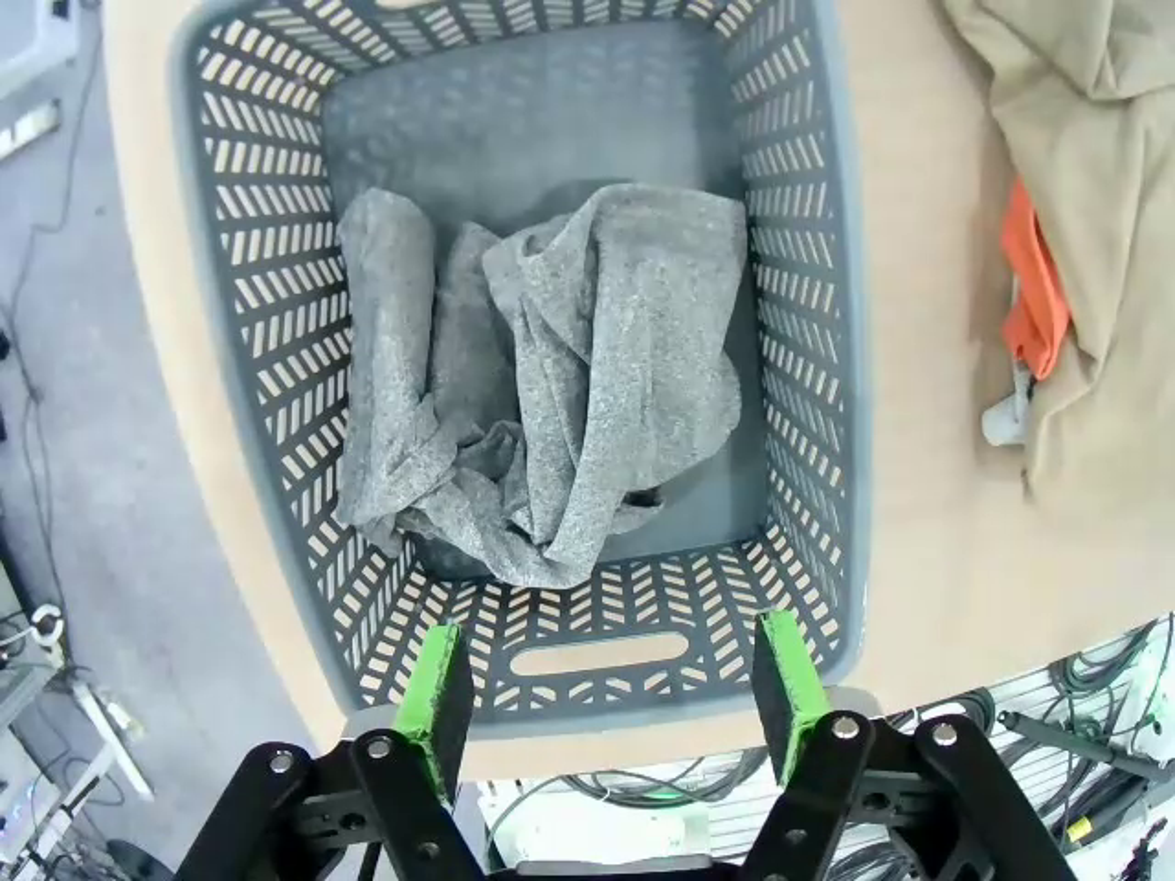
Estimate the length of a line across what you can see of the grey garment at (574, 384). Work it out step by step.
Real size: about 17.6 cm
Opposite edges: (352, 383), (737, 386)
Size in the image = sqrt((737 - 352)^2 + (386 - 383)^2) = 385 px
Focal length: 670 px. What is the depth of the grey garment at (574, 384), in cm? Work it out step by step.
Depth = focal length * real size / size in the image = 670 * 17.6 / 385 = 30.6 cm
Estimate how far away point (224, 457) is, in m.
0.353
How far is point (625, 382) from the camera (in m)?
0.249
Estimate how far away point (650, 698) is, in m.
0.267
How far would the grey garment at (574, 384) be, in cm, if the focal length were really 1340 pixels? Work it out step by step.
Depth = focal length * real size / size in the image = 1340 * 17.6 / 385 = 61.3 cm
